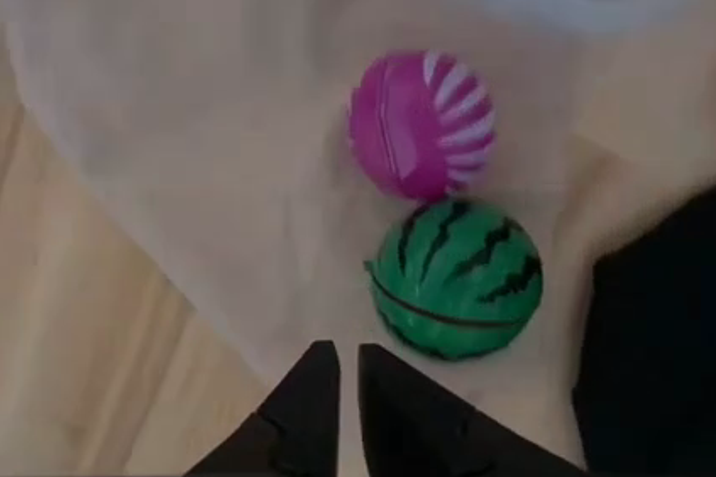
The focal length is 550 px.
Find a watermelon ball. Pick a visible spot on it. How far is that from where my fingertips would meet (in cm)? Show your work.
Where the fingertips would meet: at (348, 372), depth ≈ 11.0 cm
Watermelon ball: at (454, 271), depth ≈ 18.9 cm
Forward = object depth - fingertip depth = 18.9 - 11.0 = 7.9 cm
Right of the fingertips ≈ 4.4 cm
Down from the fingertips ≈ -2.1 cm
Distance = √(forward² + right² + down²) = √(7.9² + 4.4² + (-2.1)²) = 9.3 cm
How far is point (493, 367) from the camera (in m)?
0.248
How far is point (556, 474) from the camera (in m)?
0.057
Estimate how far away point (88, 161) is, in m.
0.243
